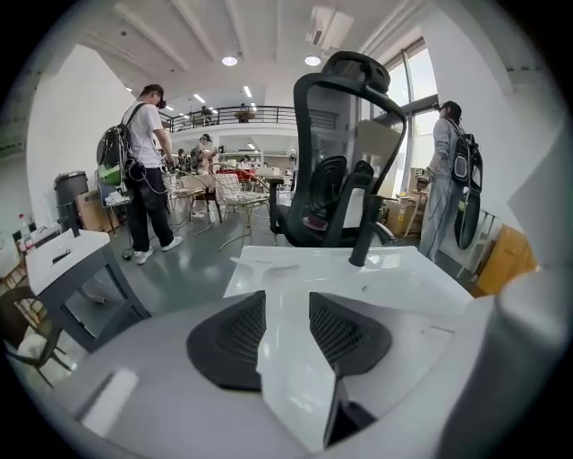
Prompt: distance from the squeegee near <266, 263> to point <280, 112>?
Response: 627.3 cm

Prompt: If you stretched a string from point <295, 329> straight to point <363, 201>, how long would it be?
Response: 50.6 cm

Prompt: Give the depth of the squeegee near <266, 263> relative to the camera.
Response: 31.4 cm

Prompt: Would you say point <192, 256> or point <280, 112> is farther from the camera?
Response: point <280, 112>

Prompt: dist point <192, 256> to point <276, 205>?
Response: 94.0 cm

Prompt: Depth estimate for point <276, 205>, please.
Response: 71.8 cm

